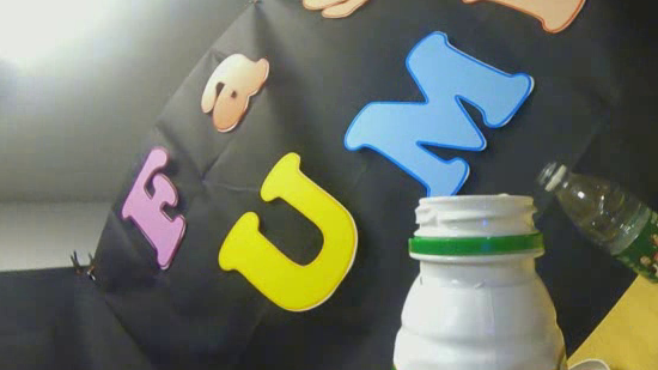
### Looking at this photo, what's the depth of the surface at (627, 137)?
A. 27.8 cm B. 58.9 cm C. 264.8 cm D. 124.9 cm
B. 58.9 cm

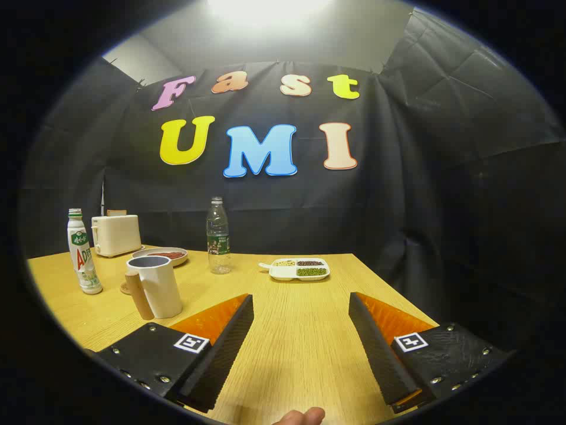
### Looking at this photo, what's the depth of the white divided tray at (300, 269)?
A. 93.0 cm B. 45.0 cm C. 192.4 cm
B. 45.0 cm

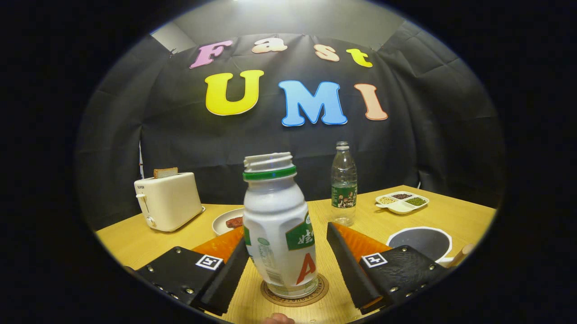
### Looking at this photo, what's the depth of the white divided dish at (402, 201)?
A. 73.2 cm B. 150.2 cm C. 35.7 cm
C. 35.7 cm

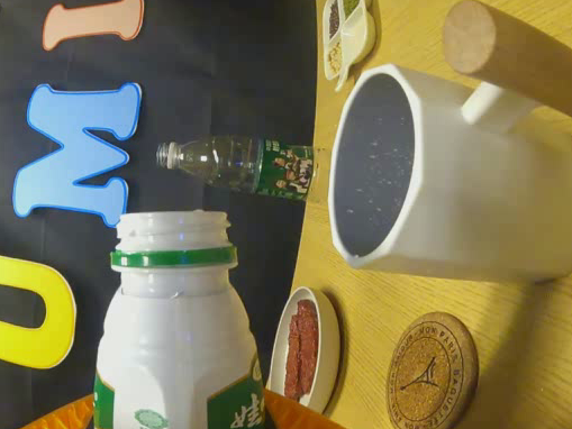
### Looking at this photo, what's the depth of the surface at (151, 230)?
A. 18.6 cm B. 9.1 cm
B. 9.1 cm

